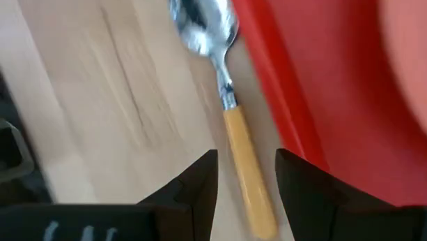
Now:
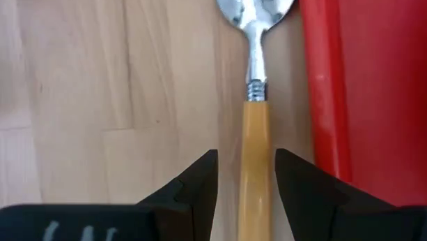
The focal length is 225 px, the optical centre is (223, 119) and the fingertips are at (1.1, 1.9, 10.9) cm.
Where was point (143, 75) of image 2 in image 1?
[147, 108]
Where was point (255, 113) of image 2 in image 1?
[233, 120]
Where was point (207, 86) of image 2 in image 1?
[196, 108]
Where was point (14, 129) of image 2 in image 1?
[70, 169]
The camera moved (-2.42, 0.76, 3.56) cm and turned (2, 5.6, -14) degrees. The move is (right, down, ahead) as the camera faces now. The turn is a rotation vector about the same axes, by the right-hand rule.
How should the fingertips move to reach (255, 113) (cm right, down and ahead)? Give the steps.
Match in image 1: (233, 120)
Lens distortion: small
Corrected for the turn = (233, 120) rotated by (-2, -5.6, 14) degrees = (210, 128)
Shift in x = 210 - 255 = -45 px
Pixels from centre = 210 - 223 = -13 px
Depth = (focal length × move right - pixels from centre × move ahead) / shift = (225 × (-2.42) - (-13) × 3.56) / (-45) = (-544.5 - (-46.28)) / (-45) = -498.22 / (-45) = 11.1 cm
Right of the camera = (x - centre x) × depth / focal length = (255 - 223) × 11.1 / 225 = 1.6 cm
Down from the camera = (y - centre y) × depth / focal length = (113 - 119) × 11.1 / 225 = -0.3 cm
Offset = (right, down, depth) - fingertips = (1.6, -0.3, 11.1) - (1.1, 1.9, 10.9) = (0.5, -2.2, 0.2) cm
Between the fingers? no
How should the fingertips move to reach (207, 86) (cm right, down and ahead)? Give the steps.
Match in image 1: (196, 108)
Lens distortion: small
Corrected for the turn = (196, 108) rotated by (-2, -5.6, 14) degrees = (176, 107)
Shift in x = 176 - 207 = -31 px
Pixels from centre = 176 - 223 = -47 px
Depth = (focal length × move right - pixels from centre × move ahead) / shift = (225 × (-2.42) - (-47) × 3.56) / (-31) = (-544.5 - (-167.32)) / (-31) = -377.18 / (-31) = 12.2 cm
Right of the camera = (x - centre x) × depth / focal length = (207 - 223) × 12.2 / 225 = -0.9 cm
Down from the camera = (y - centre y) × depth / focal length = (86 - 119) × 12.2 / 225 = -1.8 cm
Offset = (right, down, depth) - fingertips = (-0.9, -1.8, 12.2) - (1.1, 1.9, 10.9) = (-2.0, -3.7, 1.3) cm
Between the fingers? no
